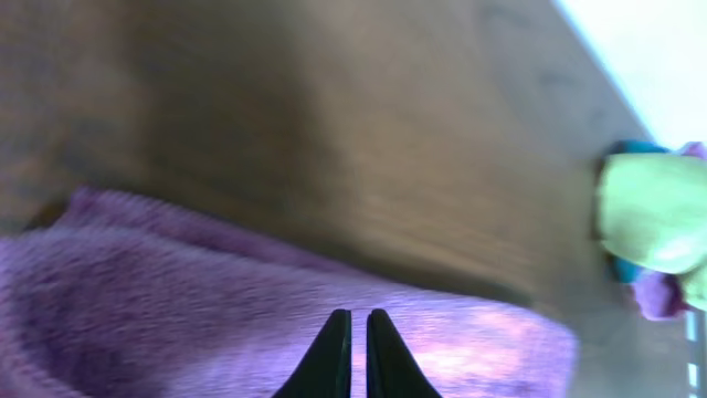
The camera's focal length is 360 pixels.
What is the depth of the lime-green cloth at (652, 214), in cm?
42.3
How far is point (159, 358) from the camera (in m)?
0.10
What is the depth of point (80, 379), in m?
0.09
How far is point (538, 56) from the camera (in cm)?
32.2
